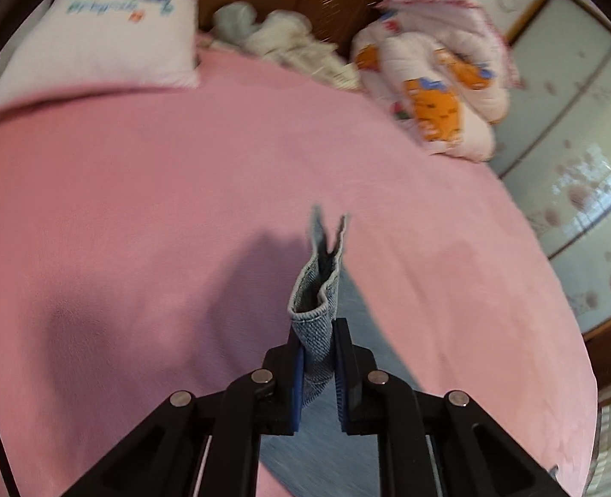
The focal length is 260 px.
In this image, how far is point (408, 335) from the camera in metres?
0.219

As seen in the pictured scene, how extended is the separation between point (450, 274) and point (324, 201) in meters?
0.189

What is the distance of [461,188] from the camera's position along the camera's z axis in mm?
522

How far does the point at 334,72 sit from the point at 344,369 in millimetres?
683

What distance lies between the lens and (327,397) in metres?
0.153

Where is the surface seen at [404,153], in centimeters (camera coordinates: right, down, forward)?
(18.7, -18.4, 45.5)

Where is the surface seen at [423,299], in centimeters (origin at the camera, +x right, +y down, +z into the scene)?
(12.4, 5.3, 25.4)

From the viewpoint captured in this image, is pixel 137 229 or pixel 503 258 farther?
pixel 503 258

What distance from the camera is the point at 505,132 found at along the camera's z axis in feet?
4.345

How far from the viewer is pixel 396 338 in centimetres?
21.0

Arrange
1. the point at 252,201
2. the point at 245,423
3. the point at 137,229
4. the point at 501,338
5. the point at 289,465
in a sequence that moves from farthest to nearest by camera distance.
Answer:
the point at 501,338 > the point at 252,201 > the point at 137,229 > the point at 289,465 > the point at 245,423

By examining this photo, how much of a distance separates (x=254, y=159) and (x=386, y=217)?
0.164 m

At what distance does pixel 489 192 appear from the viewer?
0.656m

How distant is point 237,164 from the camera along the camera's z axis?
0.243 metres

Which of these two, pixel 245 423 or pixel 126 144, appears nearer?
pixel 245 423

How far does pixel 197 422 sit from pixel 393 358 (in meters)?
0.179

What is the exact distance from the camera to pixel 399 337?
213 millimetres

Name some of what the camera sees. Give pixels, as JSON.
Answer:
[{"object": "sleeve cuff", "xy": [318, 296]}, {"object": "white pillow", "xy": [98, 43]}]
